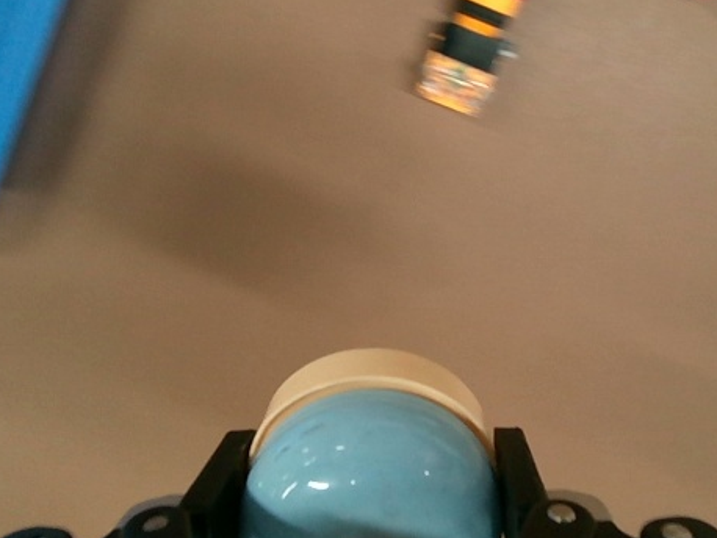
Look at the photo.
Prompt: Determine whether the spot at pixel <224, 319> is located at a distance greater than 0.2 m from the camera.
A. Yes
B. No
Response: A

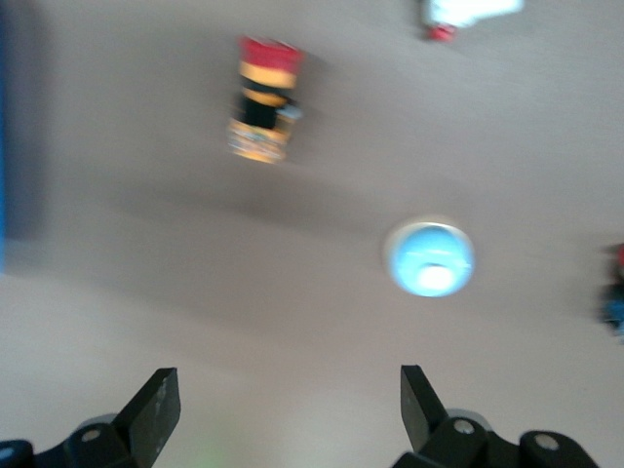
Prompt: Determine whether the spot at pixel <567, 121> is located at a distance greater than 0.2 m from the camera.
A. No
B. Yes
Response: B

